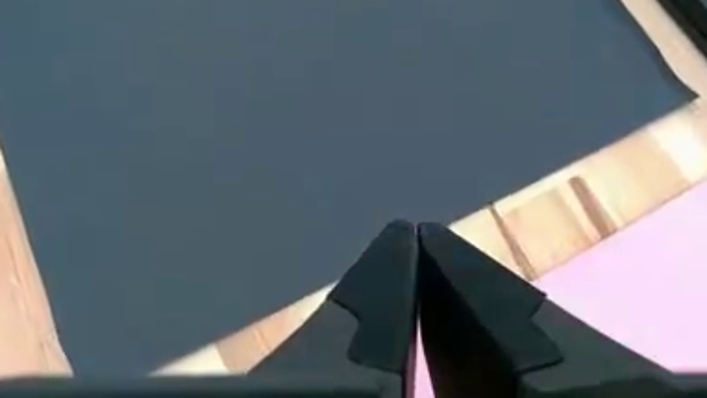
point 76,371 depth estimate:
23.7 cm
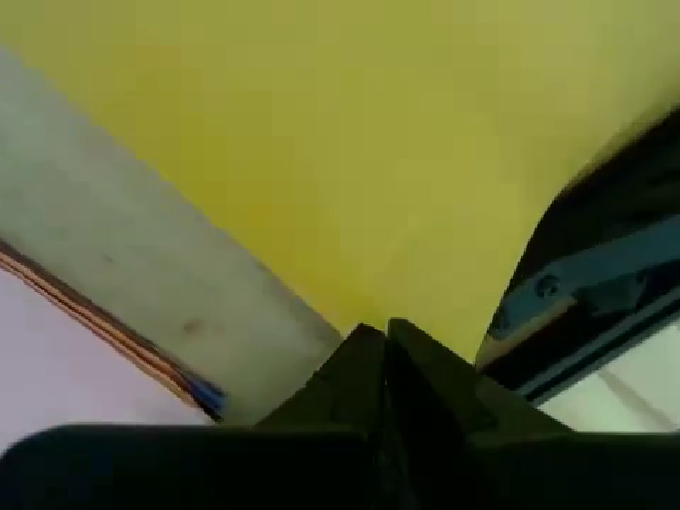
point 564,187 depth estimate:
17.3 cm
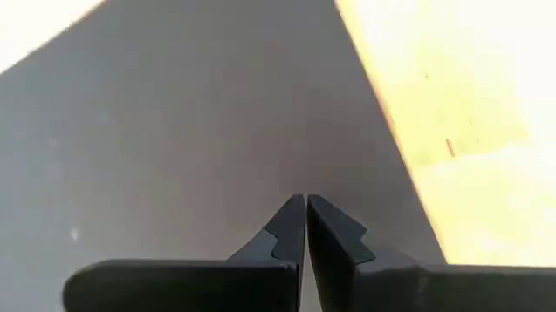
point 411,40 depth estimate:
10.1 cm
